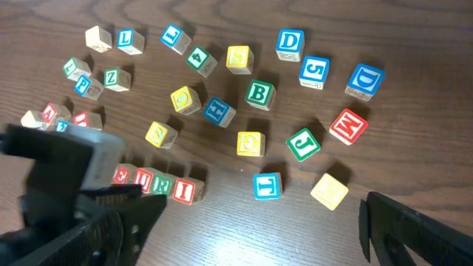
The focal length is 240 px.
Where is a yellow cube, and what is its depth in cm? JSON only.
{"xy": [329, 192], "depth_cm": 26.7}
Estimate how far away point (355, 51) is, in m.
0.306
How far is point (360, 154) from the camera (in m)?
0.289
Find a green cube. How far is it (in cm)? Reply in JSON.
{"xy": [260, 97], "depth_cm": 30.8}
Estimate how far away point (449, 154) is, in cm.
26.1
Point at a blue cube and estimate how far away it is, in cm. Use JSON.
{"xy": [314, 70], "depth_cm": 29.0}
